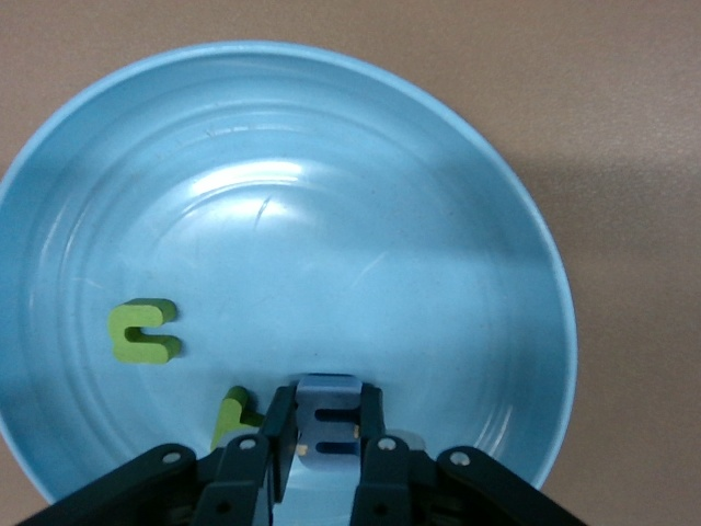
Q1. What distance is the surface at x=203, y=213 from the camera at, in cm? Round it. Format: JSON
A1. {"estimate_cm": 15}

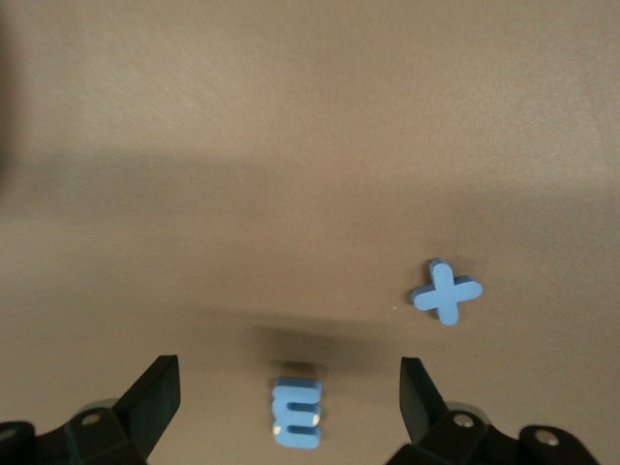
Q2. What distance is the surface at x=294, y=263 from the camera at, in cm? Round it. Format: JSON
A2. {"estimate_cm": 18}

